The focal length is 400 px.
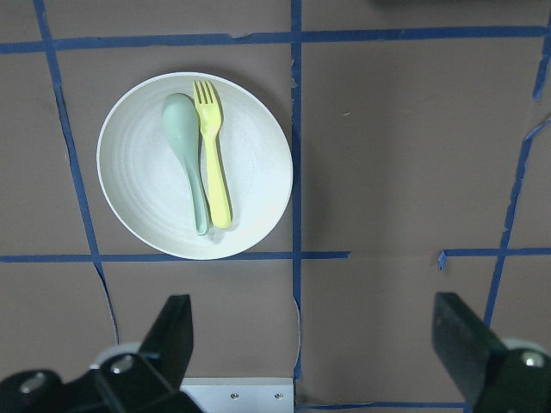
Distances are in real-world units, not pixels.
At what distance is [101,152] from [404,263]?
35.4cm

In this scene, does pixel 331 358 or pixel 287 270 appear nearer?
pixel 287 270

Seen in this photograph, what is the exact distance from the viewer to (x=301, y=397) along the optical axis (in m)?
0.560

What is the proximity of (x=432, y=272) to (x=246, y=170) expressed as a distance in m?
0.250

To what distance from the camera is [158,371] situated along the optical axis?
0.108 meters

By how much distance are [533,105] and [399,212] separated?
0.168 m

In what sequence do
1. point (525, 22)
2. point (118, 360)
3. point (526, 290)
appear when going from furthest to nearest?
point (526, 290)
point (525, 22)
point (118, 360)

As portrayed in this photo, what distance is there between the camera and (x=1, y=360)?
54.4 cm

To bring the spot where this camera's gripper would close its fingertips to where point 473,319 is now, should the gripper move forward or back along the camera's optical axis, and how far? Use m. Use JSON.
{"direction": "back", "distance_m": 0.038}

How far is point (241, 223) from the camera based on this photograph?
451 millimetres

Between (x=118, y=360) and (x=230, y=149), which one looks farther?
(x=230, y=149)

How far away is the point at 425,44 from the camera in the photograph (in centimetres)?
38.2

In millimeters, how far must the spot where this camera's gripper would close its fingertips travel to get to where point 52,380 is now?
92

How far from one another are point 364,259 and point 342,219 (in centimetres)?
5.8

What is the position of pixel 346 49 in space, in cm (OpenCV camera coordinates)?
(6.1, -14.9, 38.5)

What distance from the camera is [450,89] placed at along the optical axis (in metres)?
0.397

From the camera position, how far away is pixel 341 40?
1.252 feet

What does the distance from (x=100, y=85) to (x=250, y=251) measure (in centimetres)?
23.8

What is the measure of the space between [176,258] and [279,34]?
273 mm

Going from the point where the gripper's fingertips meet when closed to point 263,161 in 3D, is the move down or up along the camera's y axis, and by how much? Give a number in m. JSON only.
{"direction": "up", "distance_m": 0.085}

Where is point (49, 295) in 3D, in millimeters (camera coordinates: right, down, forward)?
(-290, 113, 500)

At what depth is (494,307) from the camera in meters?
0.496

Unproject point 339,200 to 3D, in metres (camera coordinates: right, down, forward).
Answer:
(0.063, -0.005, 0.446)

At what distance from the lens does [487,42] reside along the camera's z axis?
1.248 feet

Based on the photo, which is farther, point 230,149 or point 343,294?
point 343,294

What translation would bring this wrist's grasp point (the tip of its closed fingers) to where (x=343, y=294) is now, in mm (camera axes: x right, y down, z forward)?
(64, 71, 333)

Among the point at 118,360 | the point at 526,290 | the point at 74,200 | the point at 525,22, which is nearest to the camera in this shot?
the point at 118,360
